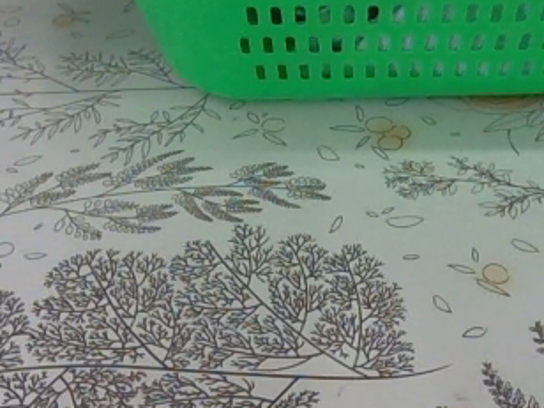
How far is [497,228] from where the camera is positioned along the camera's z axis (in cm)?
20.7

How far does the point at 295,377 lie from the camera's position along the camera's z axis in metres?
0.177

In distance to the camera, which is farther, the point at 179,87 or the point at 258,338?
the point at 179,87

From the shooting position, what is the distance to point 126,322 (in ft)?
0.635

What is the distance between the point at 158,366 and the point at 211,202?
60 millimetres

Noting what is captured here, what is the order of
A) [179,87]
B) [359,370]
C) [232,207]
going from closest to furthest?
[359,370], [232,207], [179,87]

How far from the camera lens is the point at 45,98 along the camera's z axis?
0.266 m

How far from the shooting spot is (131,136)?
247mm

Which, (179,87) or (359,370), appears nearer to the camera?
(359,370)

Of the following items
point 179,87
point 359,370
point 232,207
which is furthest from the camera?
point 179,87

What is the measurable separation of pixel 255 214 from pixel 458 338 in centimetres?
7.4

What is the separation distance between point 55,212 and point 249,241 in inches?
2.55

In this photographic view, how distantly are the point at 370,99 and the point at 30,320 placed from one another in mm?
138

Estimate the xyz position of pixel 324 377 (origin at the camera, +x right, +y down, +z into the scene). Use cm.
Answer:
(1.4, 4.5, 17.7)

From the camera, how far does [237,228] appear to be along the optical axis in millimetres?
214

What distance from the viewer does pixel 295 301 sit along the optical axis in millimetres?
194

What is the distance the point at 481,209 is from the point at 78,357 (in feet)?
0.417

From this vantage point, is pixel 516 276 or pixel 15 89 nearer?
pixel 516 276

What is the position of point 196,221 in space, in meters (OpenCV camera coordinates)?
(-0.023, 0.006, 0.217)

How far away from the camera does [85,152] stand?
0.243m

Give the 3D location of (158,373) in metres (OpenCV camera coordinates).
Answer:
(-0.030, 0.045, 0.181)

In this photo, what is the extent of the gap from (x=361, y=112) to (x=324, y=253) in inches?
2.59

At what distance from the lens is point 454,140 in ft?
0.771
